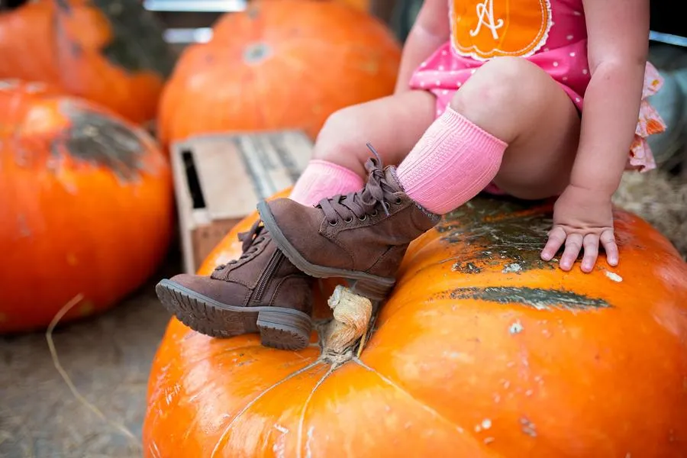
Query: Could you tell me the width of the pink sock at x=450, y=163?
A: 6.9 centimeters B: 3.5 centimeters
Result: A
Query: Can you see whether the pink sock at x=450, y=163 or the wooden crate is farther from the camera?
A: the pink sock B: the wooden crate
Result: B
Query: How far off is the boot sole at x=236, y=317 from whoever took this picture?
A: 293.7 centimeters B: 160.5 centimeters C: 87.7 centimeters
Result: C
